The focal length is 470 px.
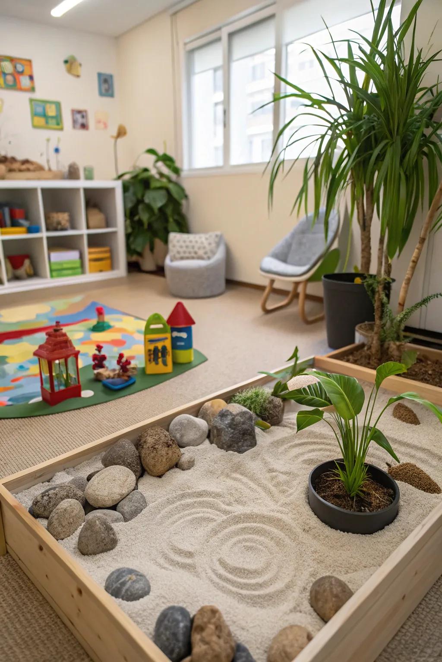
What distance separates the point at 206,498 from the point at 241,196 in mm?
3321

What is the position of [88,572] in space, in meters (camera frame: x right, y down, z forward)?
(-0.31, 0.57, 1.10)

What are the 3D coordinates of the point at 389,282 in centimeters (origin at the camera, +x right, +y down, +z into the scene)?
(81, -24, 226)

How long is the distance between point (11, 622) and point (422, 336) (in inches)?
101

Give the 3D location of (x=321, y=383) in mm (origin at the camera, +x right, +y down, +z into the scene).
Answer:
(256, 133, 1187)

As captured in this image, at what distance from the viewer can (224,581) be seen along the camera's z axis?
3.55ft

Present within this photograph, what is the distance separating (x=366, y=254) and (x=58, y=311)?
7.52 ft

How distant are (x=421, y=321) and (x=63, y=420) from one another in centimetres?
214

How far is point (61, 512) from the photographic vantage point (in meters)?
1.23

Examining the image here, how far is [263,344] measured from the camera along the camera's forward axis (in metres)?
2.79

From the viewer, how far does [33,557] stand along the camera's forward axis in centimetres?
113

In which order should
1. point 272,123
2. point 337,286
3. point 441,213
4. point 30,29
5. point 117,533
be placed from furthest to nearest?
point 30,29
point 272,123
point 337,286
point 441,213
point 117,533

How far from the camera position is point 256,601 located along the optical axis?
3.37ft

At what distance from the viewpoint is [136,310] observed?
3.58 meters

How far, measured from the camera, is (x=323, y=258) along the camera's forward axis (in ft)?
10.5

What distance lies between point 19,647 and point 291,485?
2.61ft

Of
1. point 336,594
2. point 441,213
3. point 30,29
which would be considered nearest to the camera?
point 336,594

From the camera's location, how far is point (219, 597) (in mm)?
1031

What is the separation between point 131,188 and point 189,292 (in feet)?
4.89

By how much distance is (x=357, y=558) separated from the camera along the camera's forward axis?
1.13 metres

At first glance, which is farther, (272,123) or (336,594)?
(272,123)

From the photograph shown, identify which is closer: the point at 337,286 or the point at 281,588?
the point at 281,588

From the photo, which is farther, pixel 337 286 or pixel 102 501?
pixel 337 286
